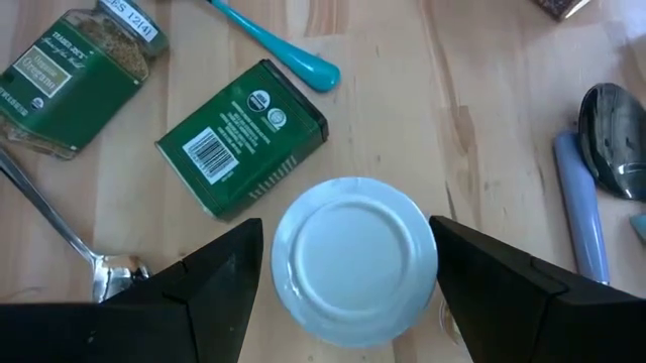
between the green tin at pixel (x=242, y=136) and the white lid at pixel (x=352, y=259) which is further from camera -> the green tin
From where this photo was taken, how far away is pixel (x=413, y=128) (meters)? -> 0.206 m
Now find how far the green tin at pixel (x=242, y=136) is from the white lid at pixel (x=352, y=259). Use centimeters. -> 11.7 cm
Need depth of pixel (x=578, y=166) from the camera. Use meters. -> 0.183 m
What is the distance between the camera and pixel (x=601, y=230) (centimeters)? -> 17.7 cm
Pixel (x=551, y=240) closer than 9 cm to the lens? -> nope
